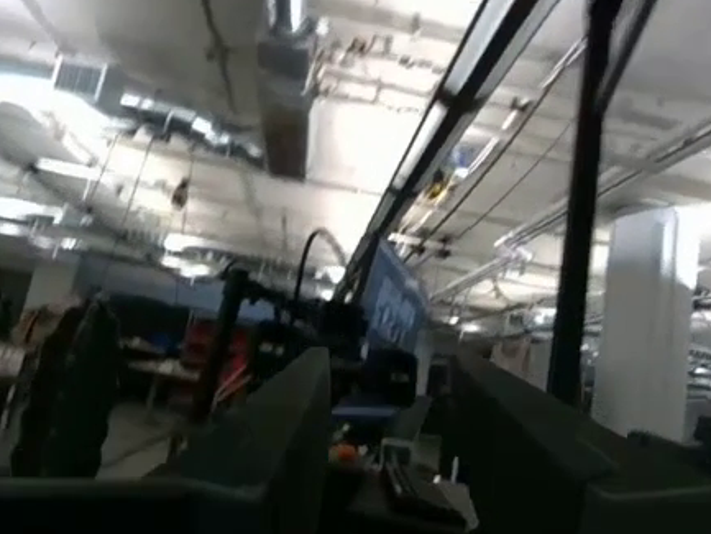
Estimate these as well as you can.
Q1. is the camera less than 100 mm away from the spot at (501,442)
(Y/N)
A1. Y

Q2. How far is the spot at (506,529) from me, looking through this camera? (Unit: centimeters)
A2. Around 8 cm.

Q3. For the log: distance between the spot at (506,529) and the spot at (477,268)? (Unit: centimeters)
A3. My estimate is 490 cm.

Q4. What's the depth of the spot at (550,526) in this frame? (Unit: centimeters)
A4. 6 cm, roughly.

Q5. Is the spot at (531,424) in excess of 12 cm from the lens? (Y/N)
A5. N

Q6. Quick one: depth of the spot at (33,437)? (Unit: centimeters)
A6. Estimated at 42 cm.

